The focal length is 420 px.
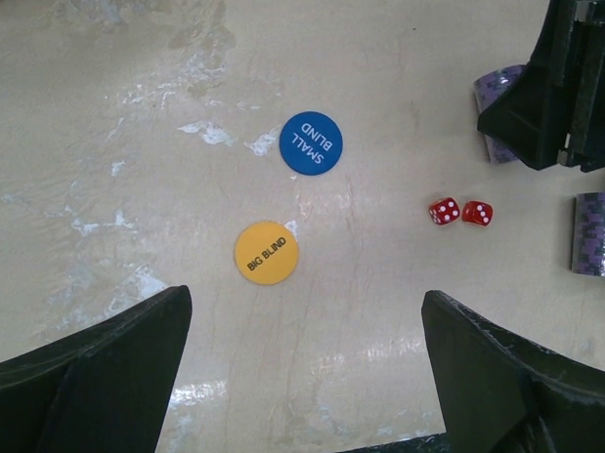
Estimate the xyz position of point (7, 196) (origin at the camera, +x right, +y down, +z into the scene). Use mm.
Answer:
(-209, -21, 308)

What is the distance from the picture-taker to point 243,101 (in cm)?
32.3

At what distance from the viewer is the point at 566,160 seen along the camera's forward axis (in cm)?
23.5

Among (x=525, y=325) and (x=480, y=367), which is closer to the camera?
(x=480, y=367)

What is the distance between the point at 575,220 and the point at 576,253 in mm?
29

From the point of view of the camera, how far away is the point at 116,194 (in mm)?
315

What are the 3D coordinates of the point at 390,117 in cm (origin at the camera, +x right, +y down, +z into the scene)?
(7.1, -8.7, 33.4)

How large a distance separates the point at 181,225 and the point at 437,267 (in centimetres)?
20.5

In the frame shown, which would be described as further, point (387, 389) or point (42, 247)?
point (387, 389)

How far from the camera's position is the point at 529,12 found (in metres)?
0.345

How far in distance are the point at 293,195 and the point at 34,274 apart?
0.639 feet

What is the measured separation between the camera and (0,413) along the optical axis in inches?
2.50

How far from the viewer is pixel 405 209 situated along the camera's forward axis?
1.103 ft

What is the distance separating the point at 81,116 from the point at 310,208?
17.9 centimetres

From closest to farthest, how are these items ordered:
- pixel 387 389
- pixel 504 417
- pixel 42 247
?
pixel 504 417 < pixel 42 247 < pixel 387 389

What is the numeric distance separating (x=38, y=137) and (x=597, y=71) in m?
0.353

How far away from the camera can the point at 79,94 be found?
0.312 metres

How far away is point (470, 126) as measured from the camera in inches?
13.42

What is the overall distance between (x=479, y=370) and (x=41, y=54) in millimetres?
349

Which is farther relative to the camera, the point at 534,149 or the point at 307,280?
the point at 307,280

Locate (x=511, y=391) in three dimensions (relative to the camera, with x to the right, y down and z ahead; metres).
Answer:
(0.039, 0.031, 0.076)

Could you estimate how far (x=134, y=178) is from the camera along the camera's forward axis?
0.316 metres

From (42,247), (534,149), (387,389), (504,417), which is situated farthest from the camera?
(387,389)
